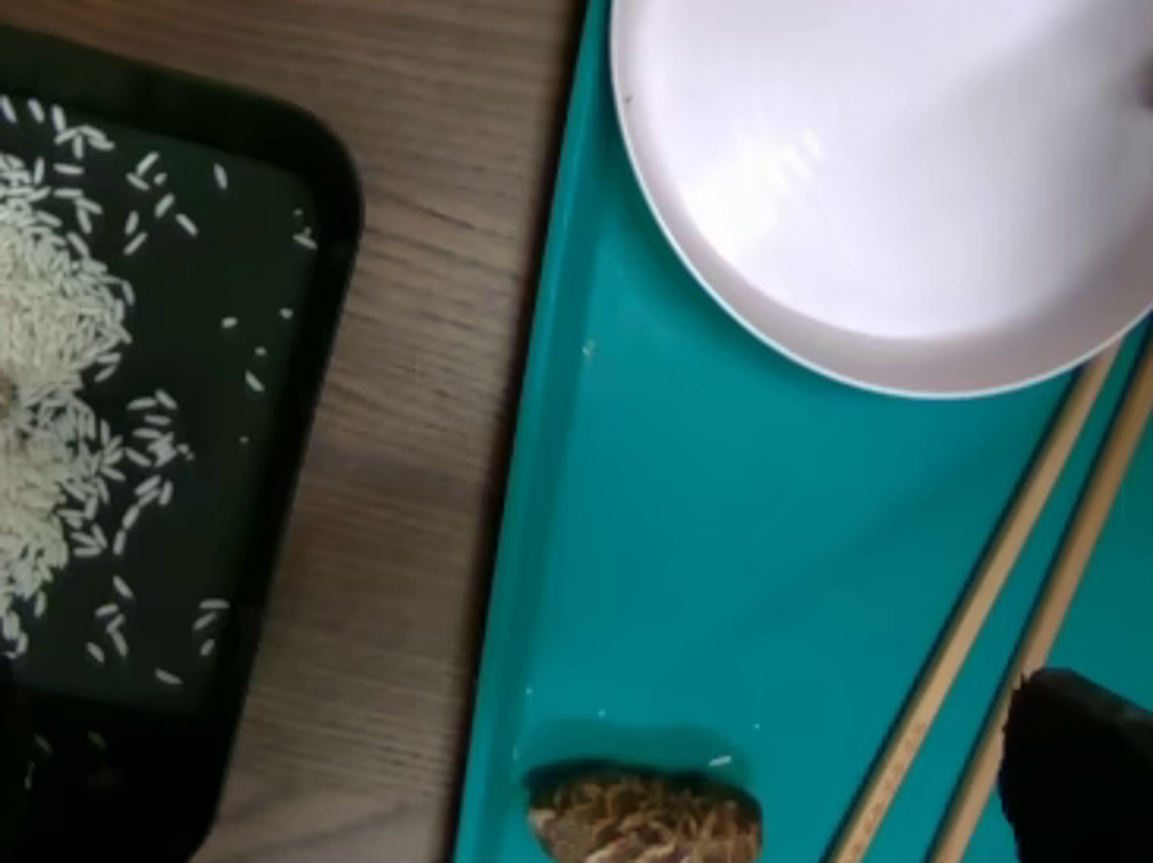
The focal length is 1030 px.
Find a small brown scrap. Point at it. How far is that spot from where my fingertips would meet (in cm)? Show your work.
Where the fingertips would meet: pixel (509, 708), depth ≈ 9.5 cm
Small brown scrap: pixel (653, 833), depth ≈ 26.2 cm
Ahead = object depth − fingertip depth = 26.2 − 9.5 = 16.7 cm
Right of the fingertips ≈ 3.5 cm
Down from the fingertips ≈ 9.1 cm
Distance = √(ahead² + right² + down²) = √(16.7² + 3.5² + 9.1²) = 19.3 cm
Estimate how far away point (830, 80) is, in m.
0.288
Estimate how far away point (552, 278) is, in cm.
26.9
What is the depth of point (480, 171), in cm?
27.9
